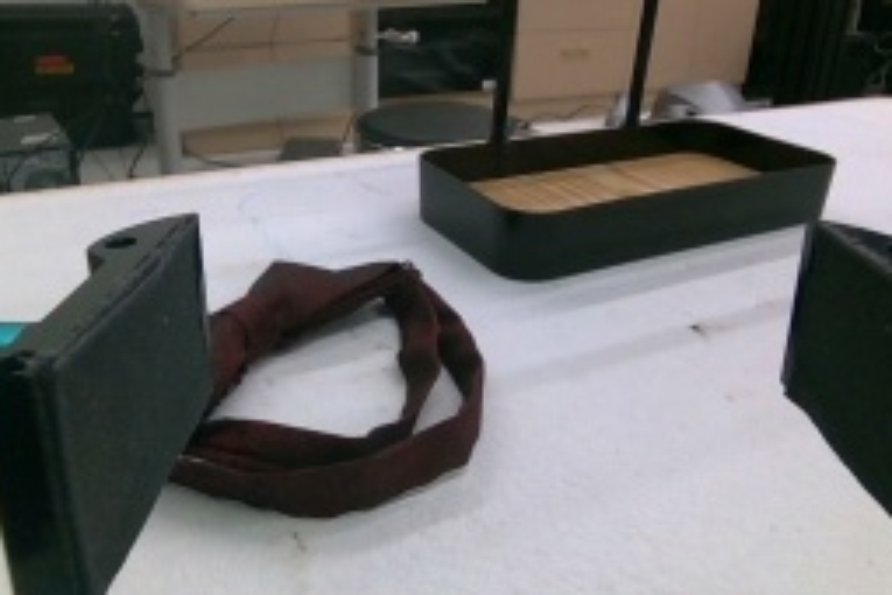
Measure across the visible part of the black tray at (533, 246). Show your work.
Physical span ≈ 19.9 cm
Edge pixels: (429, 220), (832, 175)
Span in pixels = √((832 − 429)² + (220 − 175)²) = 406 px
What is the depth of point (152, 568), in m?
0.17
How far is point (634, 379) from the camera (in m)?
0.25
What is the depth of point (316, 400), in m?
0.23
